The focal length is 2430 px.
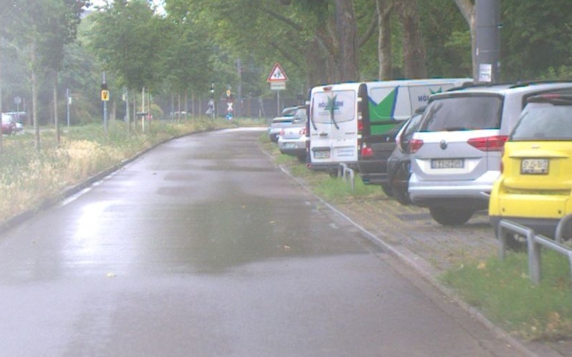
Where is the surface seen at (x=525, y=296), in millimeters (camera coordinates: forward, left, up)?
(16399, -1607, -782)

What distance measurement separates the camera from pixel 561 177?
72.3ft

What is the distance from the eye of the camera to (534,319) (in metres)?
15.5

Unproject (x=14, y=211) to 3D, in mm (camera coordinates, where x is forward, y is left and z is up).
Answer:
(29147, 3261, -400)

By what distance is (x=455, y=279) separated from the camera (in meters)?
19.7

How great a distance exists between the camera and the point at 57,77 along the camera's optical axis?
4756 cm

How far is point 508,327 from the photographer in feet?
52.5

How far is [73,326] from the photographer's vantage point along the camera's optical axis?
1626 cm

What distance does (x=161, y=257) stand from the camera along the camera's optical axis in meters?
23.5

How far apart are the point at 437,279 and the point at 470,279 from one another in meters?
1.10

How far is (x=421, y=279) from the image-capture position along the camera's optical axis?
20198 mm

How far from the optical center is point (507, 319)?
16.0 m

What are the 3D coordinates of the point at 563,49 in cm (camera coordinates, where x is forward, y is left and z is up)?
(6734, -764, 353)
